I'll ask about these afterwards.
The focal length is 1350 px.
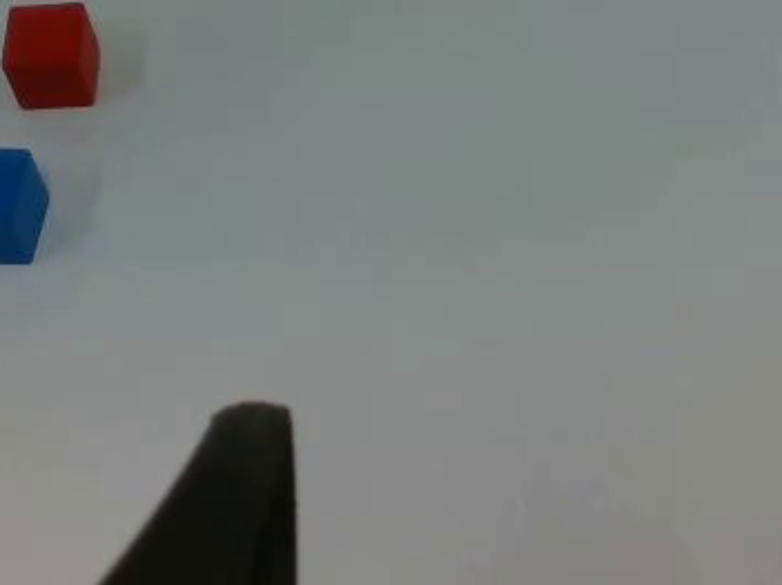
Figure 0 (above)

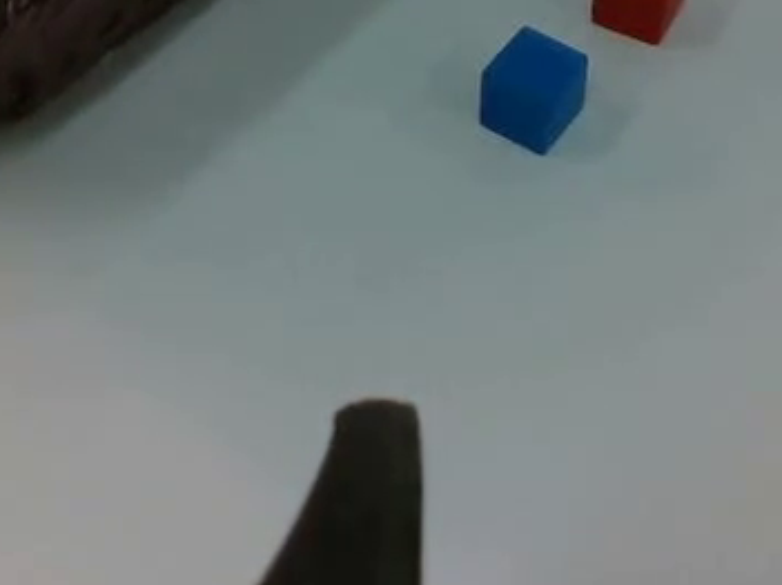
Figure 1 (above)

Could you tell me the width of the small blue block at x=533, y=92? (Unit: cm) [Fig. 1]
3.9 centimetres

